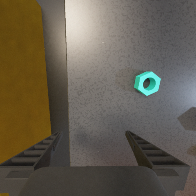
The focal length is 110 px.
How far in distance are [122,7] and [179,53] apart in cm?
13.6

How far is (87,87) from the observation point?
214mm

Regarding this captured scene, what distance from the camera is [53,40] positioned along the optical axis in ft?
2.958

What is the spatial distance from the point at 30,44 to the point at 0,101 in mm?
431

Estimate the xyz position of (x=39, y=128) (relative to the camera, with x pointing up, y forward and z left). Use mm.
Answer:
(-245, 857, 463)

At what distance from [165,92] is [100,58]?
15.1 cm

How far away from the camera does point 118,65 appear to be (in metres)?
0.207

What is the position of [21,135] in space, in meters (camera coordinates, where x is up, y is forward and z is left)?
(-0.218, 0.626, 0.448)

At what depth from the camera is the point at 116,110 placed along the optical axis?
0.230 meters

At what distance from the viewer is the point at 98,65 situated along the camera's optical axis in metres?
0.205

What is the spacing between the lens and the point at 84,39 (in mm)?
192

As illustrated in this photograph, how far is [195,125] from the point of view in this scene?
0.249 meters

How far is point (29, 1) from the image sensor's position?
2.262ft

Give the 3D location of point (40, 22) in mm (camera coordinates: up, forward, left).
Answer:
(589, 836, 446)

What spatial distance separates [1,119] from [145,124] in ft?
1.960

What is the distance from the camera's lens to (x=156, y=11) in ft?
0.616

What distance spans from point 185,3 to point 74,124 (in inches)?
11.86

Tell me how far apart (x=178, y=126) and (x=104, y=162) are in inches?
7.52
